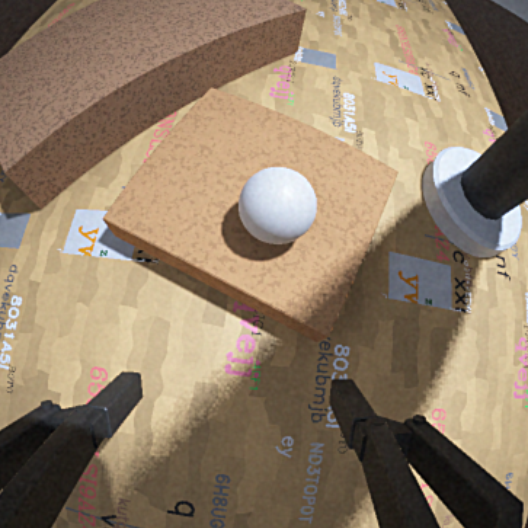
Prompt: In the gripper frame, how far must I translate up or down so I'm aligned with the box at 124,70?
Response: A correction of 18.0 cm up.

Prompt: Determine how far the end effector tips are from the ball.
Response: It measures 8.0 cm.

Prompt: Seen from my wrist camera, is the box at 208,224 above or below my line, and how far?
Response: You need 7.2 cm up.

